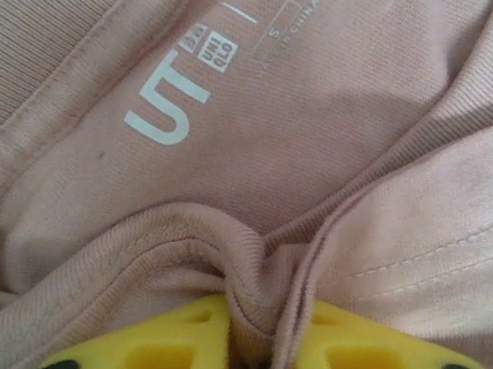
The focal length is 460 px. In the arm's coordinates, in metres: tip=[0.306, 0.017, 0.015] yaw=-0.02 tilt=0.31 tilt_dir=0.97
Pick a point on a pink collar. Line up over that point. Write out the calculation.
Pink collar: pixel (241, 263)
Spot straight below the gripper: (260, 317)
Gap right in the picture ≈ -0.005 m
Gap up in the picture ≈ 0.016 m
Picture right, in the arm's axes = (cos(yaw), sin(yaw)) = (cos(-0.02), sin(-0.02)) = (1.000, -0.020)
Picture up, in the arm's axes = (-sin(yaw), cos(yaw)) = (0.020, 1.000)
Move = gap right * picture right + gap up * picture up = -0.005 * (1.000, -0.020) + 0.016 * (0.020, 1.000) = (-0.005, 0.016) m
Goal = tip + move = (0.306, 0.017) + (-0.005, 0.016) = (0.301, 0.033) m
Length of the move = sqrt((-0.005)^2 + 0.016^2) = 0.017 m
Lined up to begin with (within 0.02 m)? 0.017 < 0.02, so yes
